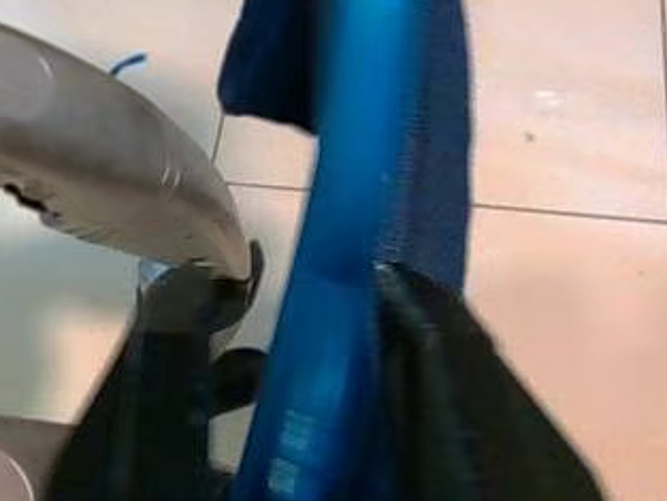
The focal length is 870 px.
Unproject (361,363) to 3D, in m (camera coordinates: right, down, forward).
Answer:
(0.003, 0.013, 0.100)

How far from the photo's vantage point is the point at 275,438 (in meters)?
0.095

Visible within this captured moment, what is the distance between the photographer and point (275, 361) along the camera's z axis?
10.1cm

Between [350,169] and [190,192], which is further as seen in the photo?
[190,192]

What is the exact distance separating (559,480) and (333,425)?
26mm

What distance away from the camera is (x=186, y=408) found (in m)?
0.081

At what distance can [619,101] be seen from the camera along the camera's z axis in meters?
1.039

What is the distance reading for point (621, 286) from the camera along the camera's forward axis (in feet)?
3.128

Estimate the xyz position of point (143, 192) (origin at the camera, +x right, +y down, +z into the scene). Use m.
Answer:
(-0.119, -0.036, 0.530)

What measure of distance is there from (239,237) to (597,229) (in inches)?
17.90

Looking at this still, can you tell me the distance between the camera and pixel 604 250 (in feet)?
3.183

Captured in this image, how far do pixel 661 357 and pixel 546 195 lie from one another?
0.679ft

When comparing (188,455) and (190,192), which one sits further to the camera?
(190,192)

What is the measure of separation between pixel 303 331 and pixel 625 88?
1.025m

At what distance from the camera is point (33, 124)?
41.7 centimetres

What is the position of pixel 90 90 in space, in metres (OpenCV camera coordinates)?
(-0.137, -0.090, 0.469)

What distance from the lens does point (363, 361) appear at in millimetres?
100

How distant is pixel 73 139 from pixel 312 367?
38.5 centimetres

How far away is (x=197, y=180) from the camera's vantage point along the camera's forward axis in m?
0.587

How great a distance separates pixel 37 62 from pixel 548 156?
712mm
